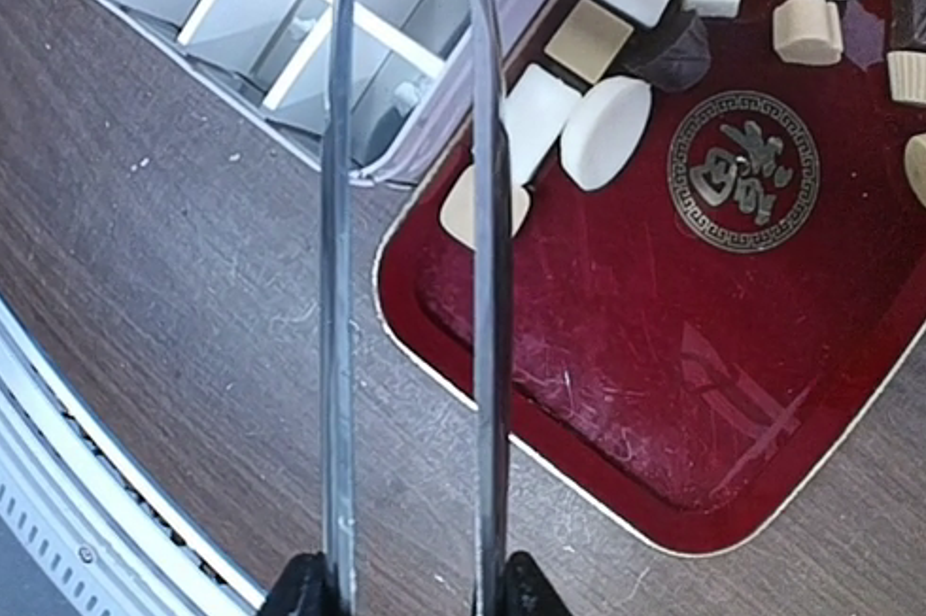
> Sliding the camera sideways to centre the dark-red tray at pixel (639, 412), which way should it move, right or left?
right
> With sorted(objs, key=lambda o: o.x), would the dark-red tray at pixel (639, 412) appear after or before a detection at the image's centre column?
after
